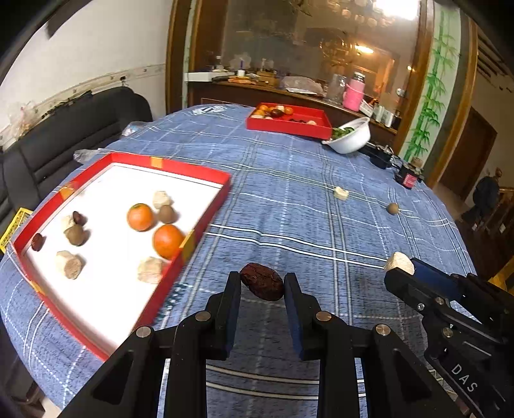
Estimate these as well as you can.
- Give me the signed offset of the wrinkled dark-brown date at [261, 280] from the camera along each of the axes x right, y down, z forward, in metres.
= (0.002, 0.031, 0.114)
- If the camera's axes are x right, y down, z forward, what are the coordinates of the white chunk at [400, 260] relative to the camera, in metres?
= (0.109, 0.025, 0.121)
